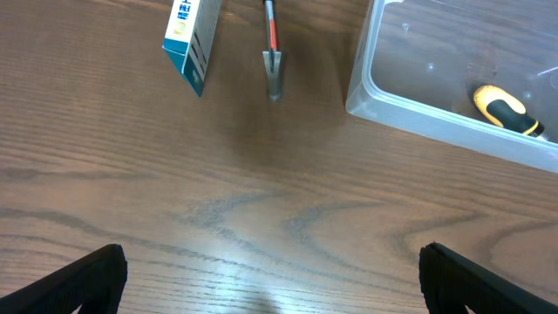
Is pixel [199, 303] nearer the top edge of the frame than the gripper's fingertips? No.
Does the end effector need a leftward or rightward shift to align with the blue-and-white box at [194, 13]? The blue-and-white box at [194, 13] lies to the gripper's left.
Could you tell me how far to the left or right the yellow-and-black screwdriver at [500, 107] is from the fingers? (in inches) The left/right displacement of the yellow-and-black screwdriver at [500, 107] relative to the tool tip is 9.2 in right.
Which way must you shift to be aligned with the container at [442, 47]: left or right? In this image, the container at [442, 47] sits on the gripper's right.
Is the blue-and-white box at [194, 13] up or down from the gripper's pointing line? In the end effector's frame, the vertical direction toward the blue-and-white box at [194, 13] is up.
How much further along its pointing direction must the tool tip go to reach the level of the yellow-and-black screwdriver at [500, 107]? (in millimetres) The approach-axis offset between the TCP and the yellow-and-black screwdriver at [500, 107] is 219 mm.
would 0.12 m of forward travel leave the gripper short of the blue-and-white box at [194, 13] Yes.
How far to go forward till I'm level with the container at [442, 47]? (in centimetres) Projected onto the approach axis, the distance from the fingertips to the container at [442, 47] comes to 28.0 cm.
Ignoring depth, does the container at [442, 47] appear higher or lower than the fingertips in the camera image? The container at [442, 47] is higher in the camera image.
